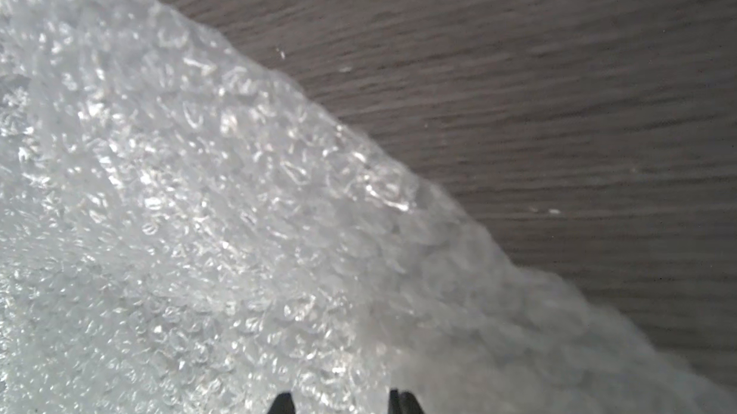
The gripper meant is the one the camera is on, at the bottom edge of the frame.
To center the gripper on the bubble wrap at (90, 376), go left or right? I'd say left.
With 30 mm more along my pointing direction, would I still be short of the bubble wrap at (90, 376)? yes
